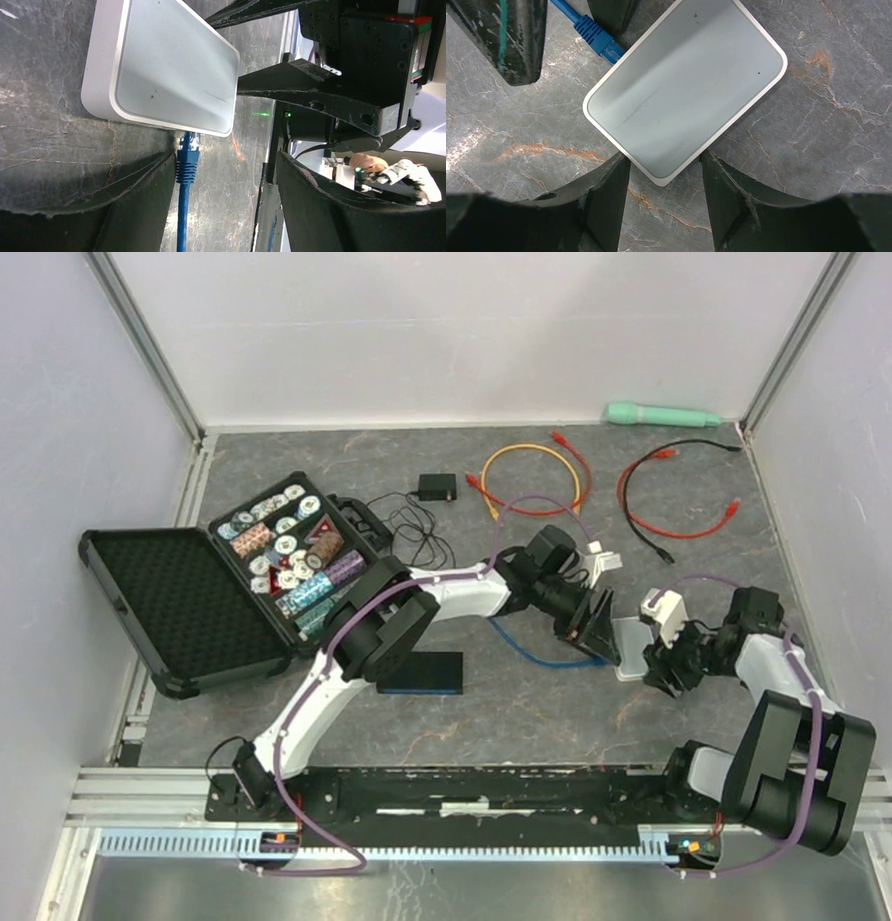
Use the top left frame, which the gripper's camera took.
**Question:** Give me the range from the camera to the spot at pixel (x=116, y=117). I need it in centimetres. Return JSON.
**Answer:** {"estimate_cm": 10.0}

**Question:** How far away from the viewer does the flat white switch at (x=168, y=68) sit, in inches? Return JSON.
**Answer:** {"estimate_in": 4.6}

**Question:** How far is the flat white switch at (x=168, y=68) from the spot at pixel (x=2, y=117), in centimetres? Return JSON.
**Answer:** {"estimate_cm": 6.7}

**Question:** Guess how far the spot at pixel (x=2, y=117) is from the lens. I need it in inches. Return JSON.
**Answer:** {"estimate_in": 3.1}

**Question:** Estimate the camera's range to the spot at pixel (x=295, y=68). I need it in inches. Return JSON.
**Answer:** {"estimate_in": 7.2}

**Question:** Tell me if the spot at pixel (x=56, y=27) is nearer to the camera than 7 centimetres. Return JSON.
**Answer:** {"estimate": false}

